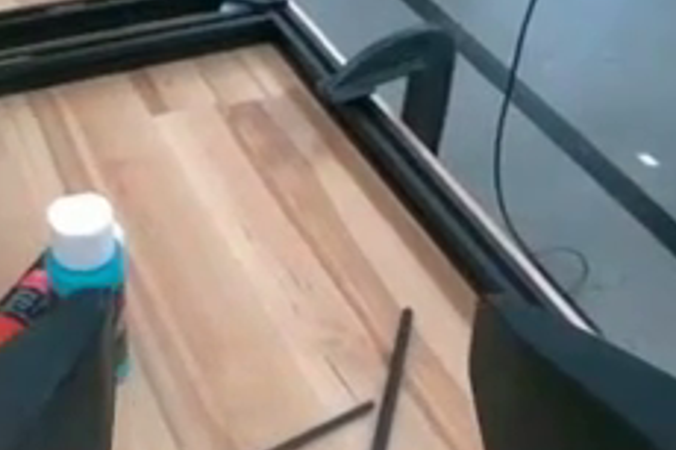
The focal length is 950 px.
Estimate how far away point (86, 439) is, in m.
0.091
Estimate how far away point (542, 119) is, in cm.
204.2
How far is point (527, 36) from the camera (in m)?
2.284
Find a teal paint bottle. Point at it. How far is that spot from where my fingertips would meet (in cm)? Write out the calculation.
Where the fingertips would meet: pixel (314, 390), depth ≈ 10.9 cm
Teal paint bottle: pixel (89, 236), depth ≈ 38.7 cm
Forward = object depth − fingertip depth = 38.7 − 10.9 = 27.8 cm
Right of the fingertips ≈ -6.4 cm
Down from the fingertips ≈ -1.5 cm
Straight-line distance = √(forward² + right² + down²) = √(27.8² + (-6.4)² + (-1.5)²) = 28.6 cm
